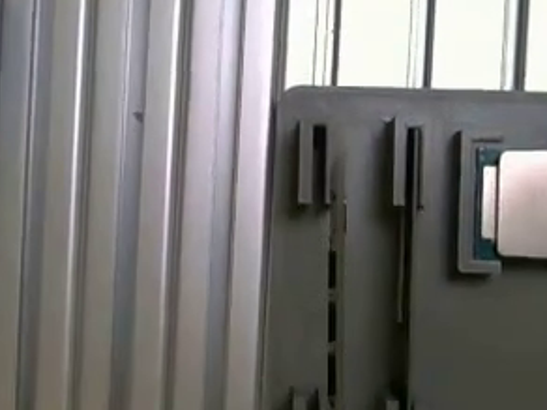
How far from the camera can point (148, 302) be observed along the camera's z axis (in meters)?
0.310

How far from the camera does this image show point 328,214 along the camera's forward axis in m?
0.301

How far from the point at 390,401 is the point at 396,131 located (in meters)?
0.104

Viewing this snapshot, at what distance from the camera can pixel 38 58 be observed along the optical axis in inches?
12.61

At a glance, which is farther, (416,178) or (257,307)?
(257,307)

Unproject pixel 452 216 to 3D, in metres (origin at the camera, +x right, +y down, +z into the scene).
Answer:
(0.073, 0.005, 0.303)

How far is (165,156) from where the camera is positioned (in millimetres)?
314

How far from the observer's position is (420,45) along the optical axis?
318mm

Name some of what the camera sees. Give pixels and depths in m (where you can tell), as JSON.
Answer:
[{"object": "ribbed metal bench", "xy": [143, 270], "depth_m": 0.310}, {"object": "grey slotted holder", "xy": [516, 401], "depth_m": 0.299}, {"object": "thin green ram", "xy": [334, 292]}]

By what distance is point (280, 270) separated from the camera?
1.007ft

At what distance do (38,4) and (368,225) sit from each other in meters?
0.169

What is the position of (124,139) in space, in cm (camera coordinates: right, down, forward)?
(-6.4, -2.8, 31.9)

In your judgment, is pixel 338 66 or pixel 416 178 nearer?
pixel 416 178

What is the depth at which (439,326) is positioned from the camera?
0.987 feet

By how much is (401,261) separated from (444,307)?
0.029 m

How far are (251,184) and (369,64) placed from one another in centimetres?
7.1

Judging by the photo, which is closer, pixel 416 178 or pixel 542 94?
pixel 416 178

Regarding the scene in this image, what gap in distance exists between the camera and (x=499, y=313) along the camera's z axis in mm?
301
